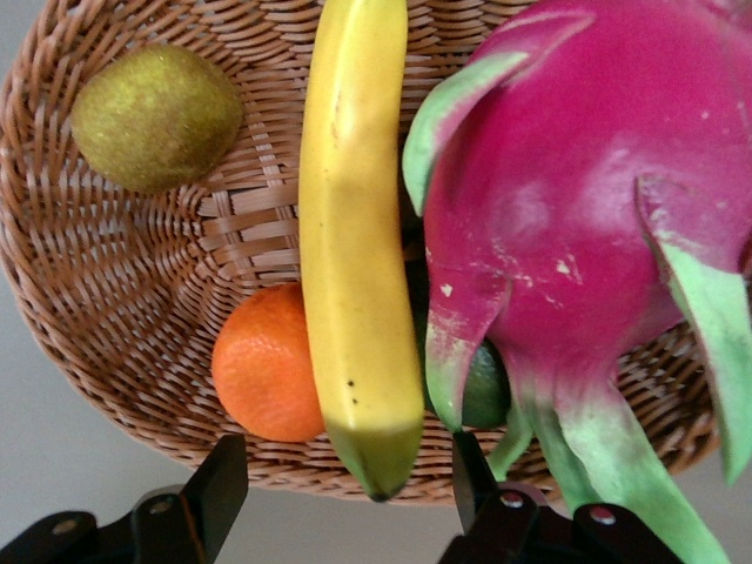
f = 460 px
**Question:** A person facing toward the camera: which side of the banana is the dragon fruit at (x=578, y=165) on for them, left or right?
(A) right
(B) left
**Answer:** (B)

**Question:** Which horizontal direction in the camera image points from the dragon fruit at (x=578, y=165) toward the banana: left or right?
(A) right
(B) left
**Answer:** (B)

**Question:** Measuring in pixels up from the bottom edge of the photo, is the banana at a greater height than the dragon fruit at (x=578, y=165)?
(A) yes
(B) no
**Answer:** (B)

